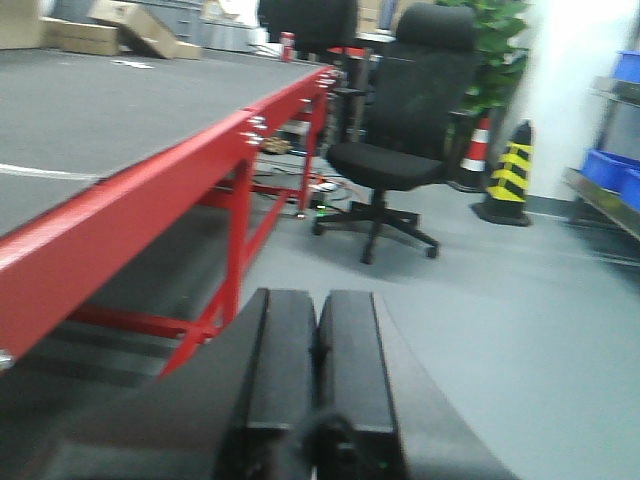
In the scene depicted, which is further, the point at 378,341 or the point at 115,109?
the point at 115,109

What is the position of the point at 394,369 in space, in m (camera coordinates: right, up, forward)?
(0.016, -0.028, 0.091)

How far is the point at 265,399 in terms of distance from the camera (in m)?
0.073

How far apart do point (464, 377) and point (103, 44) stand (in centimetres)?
145.0

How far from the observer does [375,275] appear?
7.011ft

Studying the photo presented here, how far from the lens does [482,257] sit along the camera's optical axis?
249.4cm

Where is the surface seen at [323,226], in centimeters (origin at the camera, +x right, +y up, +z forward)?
(7.6, -4.3, 246.7)

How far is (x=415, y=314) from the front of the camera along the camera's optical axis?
1.934 m

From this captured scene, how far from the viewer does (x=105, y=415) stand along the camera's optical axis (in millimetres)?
68

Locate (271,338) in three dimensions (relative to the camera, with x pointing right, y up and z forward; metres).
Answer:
(-0.007, -0.023, 0.094)

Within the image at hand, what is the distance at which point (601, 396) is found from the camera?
5.285 feet

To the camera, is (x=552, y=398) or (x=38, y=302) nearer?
(x=38, y=302)

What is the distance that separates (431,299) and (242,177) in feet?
4.292

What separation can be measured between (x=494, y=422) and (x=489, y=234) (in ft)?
4.998

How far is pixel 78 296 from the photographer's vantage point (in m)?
0.480

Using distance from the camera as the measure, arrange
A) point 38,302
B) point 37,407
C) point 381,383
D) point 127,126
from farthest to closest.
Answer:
point 37,407, point 127,126, point 38,302, point 381,383

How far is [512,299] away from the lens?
2.129 m

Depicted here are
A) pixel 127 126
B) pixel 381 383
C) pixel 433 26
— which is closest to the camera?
pixel 381 383

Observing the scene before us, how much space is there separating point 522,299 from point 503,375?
1.895 ft

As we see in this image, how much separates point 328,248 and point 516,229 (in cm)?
128.4

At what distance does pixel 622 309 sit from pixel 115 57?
220.7 centimetres

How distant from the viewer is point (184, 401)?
7.1 centimetres

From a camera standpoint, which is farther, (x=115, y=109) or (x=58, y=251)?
(x=115, y=109)
